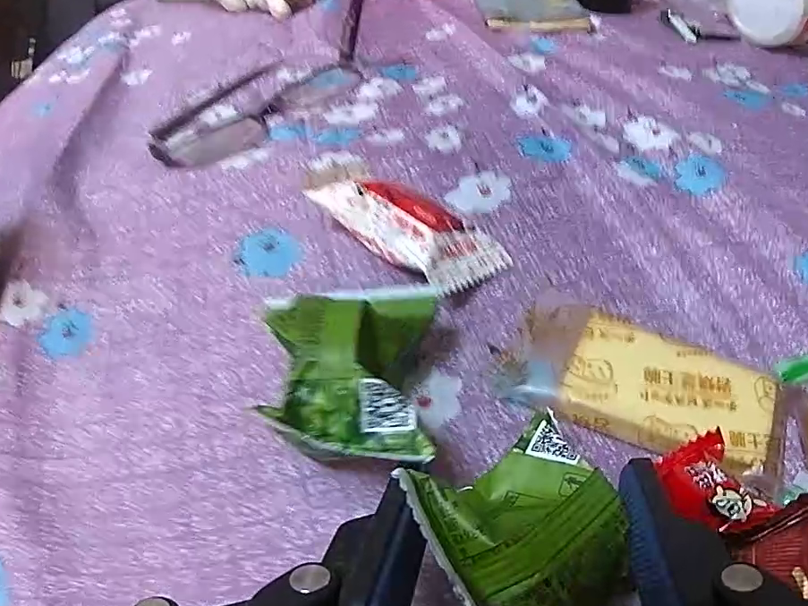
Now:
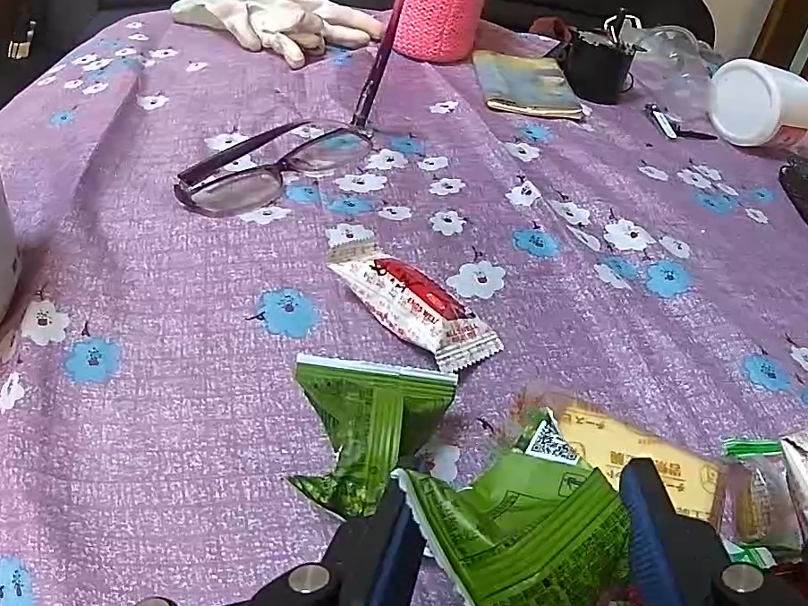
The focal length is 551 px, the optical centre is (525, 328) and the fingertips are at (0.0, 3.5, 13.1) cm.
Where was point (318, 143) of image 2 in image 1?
[305, 84]
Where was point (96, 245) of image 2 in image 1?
[73, 219]
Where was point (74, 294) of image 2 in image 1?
[51, 270]
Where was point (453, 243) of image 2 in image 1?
[450, 158]
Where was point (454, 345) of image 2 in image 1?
[448, 261]
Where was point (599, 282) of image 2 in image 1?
[620, 181]
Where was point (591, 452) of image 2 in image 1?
[620, 373]
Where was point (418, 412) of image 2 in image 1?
[403, 331]
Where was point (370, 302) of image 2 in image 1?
[355, 227]
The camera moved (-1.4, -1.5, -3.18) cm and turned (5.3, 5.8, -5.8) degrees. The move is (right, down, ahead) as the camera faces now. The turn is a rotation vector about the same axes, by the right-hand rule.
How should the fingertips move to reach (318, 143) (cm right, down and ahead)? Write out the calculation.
Match in image 1: (305, 84)
Lens distortion: too large to triangulate
Depth by eye ≈ 30.3 cm
Right of the camera ≈ -12.5 cm
Down from the camera ≈ -11.2 cm
From the fingertips = (right, down, depth) - fingertips = (-12.5, -11.2, 30.3) - (0.0, 3.5, 13.1) = (-12.5, -14.7, 17.2) cm
Between the fingers? no
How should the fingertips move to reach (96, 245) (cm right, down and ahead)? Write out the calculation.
Match in image 1: (73, 219)
Lens distortion: too large to triangulate
Depth by eye ≈ 19.4 cm
Right of the camera ≈ -19.7 cm
Down from the camera ≈ -3.8 cm
From the fingertips = (right, down, depth) - fingertips = (-19.7, -3.8, 19.4) - (0.0, 3.5, 13.1) = (-19.7, -7.3, 6.3) cm
Between the fingers? no
